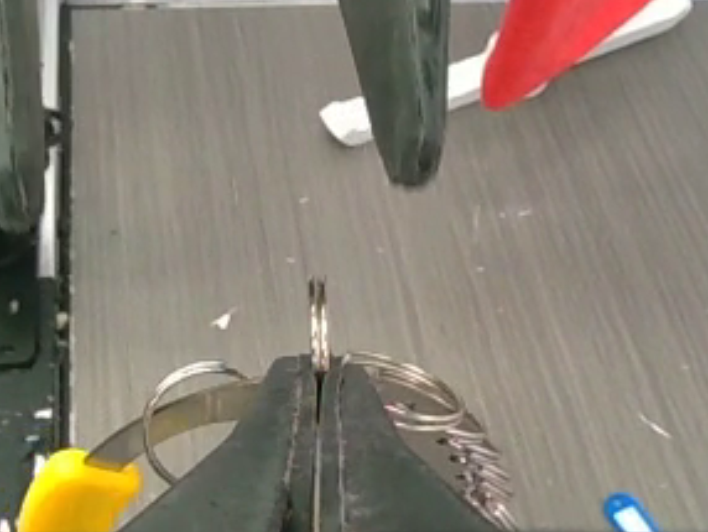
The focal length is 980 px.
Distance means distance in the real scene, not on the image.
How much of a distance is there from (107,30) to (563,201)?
0.40 meters

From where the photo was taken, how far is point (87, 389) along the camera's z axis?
1.993 ft

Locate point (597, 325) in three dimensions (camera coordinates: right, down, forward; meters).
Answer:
(0.170, 0.042, 0.684)

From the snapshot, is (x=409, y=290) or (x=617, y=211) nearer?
(x=409, y=290)

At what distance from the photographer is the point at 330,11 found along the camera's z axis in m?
0.85

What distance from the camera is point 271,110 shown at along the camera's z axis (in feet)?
2.52

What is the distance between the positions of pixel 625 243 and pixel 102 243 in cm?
38.2

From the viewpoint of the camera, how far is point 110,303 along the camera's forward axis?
647 mm

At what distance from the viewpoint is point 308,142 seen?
2.473 feet

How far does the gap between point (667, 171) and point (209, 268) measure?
1.229 ft

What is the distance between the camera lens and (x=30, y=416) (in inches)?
23.21

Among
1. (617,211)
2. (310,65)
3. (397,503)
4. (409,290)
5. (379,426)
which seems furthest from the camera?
(310,65)

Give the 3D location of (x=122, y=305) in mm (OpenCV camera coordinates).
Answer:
(-155, 26, 647)

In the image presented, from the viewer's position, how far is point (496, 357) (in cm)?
65.8

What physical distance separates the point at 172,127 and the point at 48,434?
0.878 feet

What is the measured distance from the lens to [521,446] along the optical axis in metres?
0.62

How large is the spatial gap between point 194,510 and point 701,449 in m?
0.61

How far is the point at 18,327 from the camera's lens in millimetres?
614

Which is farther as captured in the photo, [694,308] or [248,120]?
[248,120]

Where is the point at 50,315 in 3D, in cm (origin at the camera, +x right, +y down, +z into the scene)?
(-19.7, 3.2, 62.8)

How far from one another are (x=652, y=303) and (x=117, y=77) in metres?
0.45

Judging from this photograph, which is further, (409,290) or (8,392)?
(409,290)

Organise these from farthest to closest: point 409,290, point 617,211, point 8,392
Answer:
point 617,211 → point 409,290 → point 8,392
